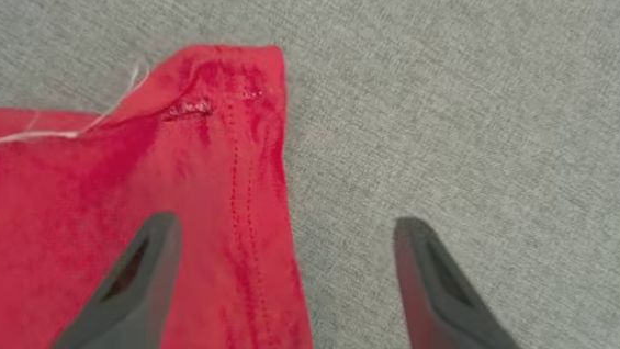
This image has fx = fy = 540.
Let me know the depth of the surface at (472, 15).
18.9 cm
Let me know the depth of the surface at (63, 201).
15.7 cm
Let me know the depth of the surface at (278, 42).
17.6 cm
Let me know the depth of the surface at (484, 74).
18.9 cm
